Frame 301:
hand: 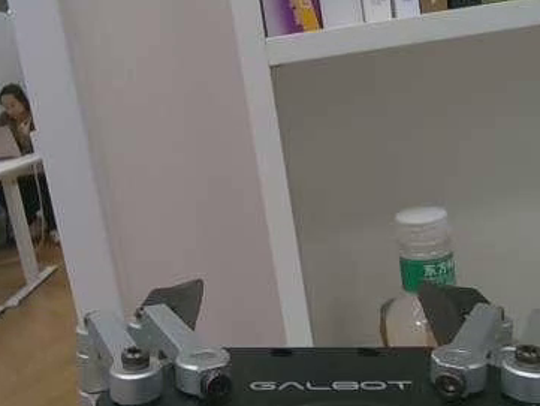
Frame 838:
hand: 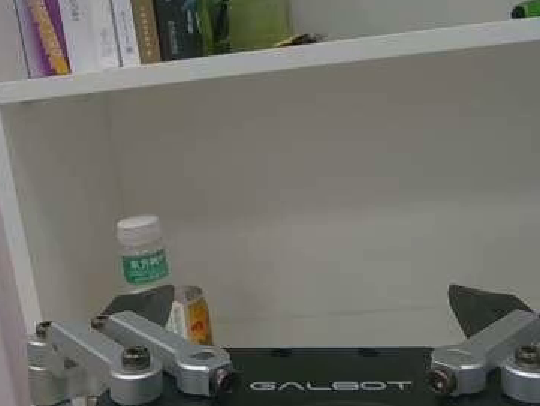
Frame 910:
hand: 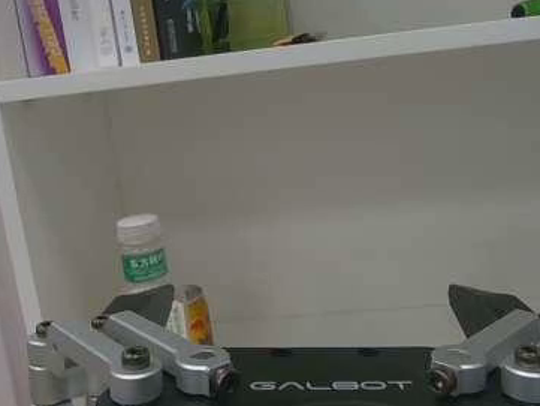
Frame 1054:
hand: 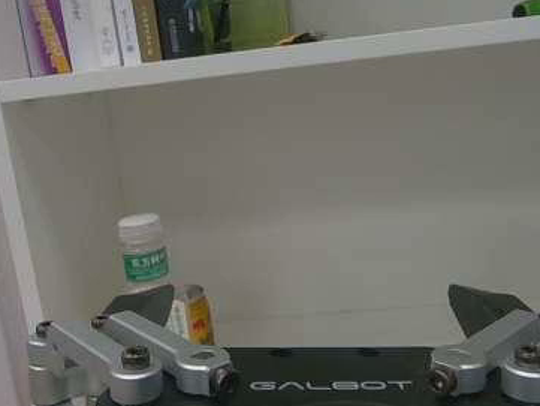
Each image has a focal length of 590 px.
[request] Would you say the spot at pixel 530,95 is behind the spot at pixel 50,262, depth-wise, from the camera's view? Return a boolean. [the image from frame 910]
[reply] true
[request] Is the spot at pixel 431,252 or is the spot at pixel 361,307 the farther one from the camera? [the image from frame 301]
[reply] the spot at pixel 361,307
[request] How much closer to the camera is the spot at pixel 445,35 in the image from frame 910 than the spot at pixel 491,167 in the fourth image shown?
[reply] 25.9 centimeters
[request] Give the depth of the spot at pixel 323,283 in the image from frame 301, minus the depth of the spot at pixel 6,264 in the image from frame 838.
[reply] -16.4 centimeters
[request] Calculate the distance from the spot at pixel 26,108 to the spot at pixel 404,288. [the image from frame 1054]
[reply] about 49.9 centimeters
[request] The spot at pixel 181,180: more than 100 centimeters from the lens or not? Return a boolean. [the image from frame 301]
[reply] false
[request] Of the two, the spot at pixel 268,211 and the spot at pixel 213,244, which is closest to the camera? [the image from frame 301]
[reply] the spot at pixel 268,211
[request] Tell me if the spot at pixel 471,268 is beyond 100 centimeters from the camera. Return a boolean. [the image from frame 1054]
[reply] false
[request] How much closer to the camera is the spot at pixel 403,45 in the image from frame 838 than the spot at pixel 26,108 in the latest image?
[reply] 9.4 centimeters
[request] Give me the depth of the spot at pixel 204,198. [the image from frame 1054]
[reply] about 76.9 centimeters
